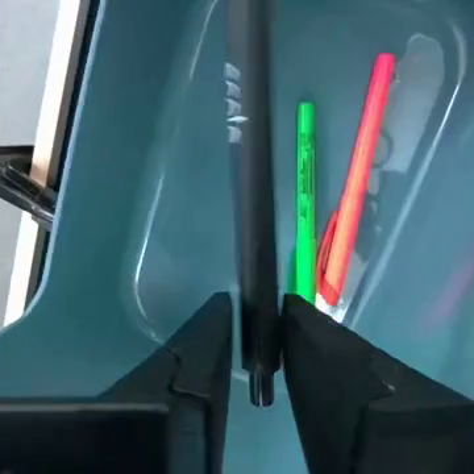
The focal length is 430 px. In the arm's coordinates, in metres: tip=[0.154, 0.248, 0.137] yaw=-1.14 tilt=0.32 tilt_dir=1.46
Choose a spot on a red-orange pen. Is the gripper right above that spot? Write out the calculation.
Red-orange pen: at (360, 166)
Going straight down, the gripper lands at: (263, 314)
Error right in the picture ≈ 0.026 m
Error up in the picture ≈ 0.035 m
Picture right, in the arm's axes = (cos(yaw), sin(yaw)) = (cos(-1.14), sin(-1.14)) = (0.418, -0.909)
Picture up, in the arm's axes = (-sin(yaw), cos(yaw)) = (0.909, 0.418)
Move = error right * picture right + error up * picture up = 0.026 * (0.418, -0.909) + 0.035 * (0.909, 0.418) = (0.043, -0.009) m
New position = tip + move = (0.154, 0.248) + (0.043, -0.009) = (0.197, 0.239) m
Distance to move = sqrt(0.043^2 + (-0.009)^2) = 0.044 m
Lined up (within 0.02 m)? 0.044 >= 0.02, so no
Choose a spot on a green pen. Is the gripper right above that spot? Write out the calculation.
Green pen: at (304, 198)
Going straight down, the gripper lands at: (263, 314)
Error right in the picture ≈ -0.004 m
Error up in the picture ≈ 0.017 m
Picture right, in the arm's axes = (cos(yaw), sin(yaw)) = (cos(-1.14), sin(-1.14)) = (0.418, -0.909)
Picture up, in the arm's axes = (-sin(yaw), cos(yaw)) = (0.909, 0.418)
Move = error right * picture right + error up * picture up = -0.004 * (0.418, -0.909) + 0.017 * (0.909, 0.418) = (0.014, 0.011) m
New position = tip + move = (0.154, 0.248) + (0.014, 0.011) = (0.168, 0.259) m
Distance to move = sqrt(0.014^2 + 0.011^2) = 0.018 m
Lined up (within 0.02 m)? 0.018 < 0.02, so yes
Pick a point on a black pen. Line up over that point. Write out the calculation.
Black pen: at (252, 198)
Going straight down, the gripper lands at: (263, 314)
Error right in the picture ≈ -0.001 m
Error up in the picture ≈ 0.030 m
Picture right, in the arm's axes = (cos(yaw), sin(yaw)) = (cos(-1.14), sin(-1.14)) = (0.418, -0.909)
Picture up, in the arm's axes = (-sin(yaw), cos(yaw)) = (0.909, 0.418)
Move = error right * picture right + error up * picture up = -0.001 * (0.418, -0.909) + 0.030 * (0.909, 0.418) = (0.027, 0.013) m
New position = tip + move = (0.154, 0.248) + (0.027, 0.013) = (0.181, 0.261) m
Distance to move = sqrt(0.027^2 + 0.013^2) = 0.030 m
Already lined up (within 0.02 m)? 0.030 >= 0.02, so no
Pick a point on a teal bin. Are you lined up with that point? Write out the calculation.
Teal bin: at (129, 210)
Going straight down, the gripper lands at: (263, 314)
Error right in the picture ≈ -0.109 m
Error up in the picture ≈ 0.009 m
Picture right, in the arm's axes = (cos(yaw), sin(yaw)) = (cos(-1.14), sin(-1.14)) = (0.418, -0.909)
Picture up, in the arm's axes = (-sin(yaw), cos(yaw)) = (0.909, 0.418)
Move = error right * picture right + error up * picture up = -0.109 * (0.418, -0.909) + 0.009 * (0.909, 0.418) = (-0.037, 0.103) m
New position = tip + move = (0.154, 0.248) + (-0.037, 0.103) = (0.117, 0.351) m
Distance to move = sqrt((-0.037)^2 + 0.103^2) = 0.109 m
Lined up (within 0.02 m)? 0.109 >= 0.02, so no
